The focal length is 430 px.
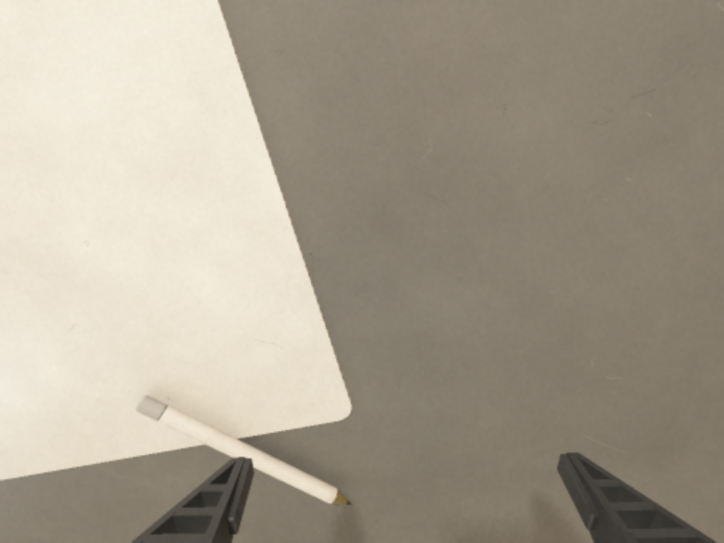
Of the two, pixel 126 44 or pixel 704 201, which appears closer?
pixel 126 44

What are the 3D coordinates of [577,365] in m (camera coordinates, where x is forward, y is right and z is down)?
(0.200, 0.100, 0.044)

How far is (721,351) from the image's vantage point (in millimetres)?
195

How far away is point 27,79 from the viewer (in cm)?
15.0

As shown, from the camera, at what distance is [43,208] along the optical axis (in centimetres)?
17.0

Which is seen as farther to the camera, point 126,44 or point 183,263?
point 183,263

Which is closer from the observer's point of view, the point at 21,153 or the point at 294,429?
the point at 21,153

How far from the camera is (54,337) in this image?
196mm

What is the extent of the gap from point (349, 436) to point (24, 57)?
20.6 cm

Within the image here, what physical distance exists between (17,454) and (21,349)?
7.2cm

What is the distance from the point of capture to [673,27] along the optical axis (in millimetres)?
142

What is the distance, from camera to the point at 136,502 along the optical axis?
0.24 meters

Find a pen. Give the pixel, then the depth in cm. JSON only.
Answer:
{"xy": [239, 448], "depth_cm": 21.5}

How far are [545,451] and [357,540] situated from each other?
0.404 ft

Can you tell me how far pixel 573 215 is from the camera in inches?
6.66

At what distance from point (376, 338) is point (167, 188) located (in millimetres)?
107

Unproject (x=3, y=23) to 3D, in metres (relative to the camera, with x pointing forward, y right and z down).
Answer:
(0.143, -0.119, -0.083)

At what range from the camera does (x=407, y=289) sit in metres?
0.18
